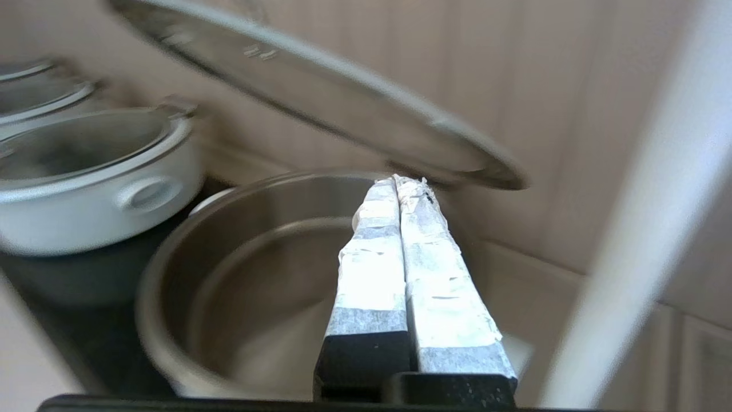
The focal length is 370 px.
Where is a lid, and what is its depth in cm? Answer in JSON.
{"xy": [26, 66], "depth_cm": 98.6}
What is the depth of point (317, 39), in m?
0.493
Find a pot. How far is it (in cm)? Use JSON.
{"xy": [103, 173], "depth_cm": 48.0}
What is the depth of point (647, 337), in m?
0.377
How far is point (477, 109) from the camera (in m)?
0.411
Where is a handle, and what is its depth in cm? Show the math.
Pixel: (148, 193)
Edge pixels: (144, 178), (154, 210)
Span in pixels = sqrt((154 - 144)^2 + (210 - 178)^2) = 34 px
Physical span: about 4.6 cm
Distance = focal length * physical span / span in pixels = 370 * 4.6 / 34 = 50.1 cm
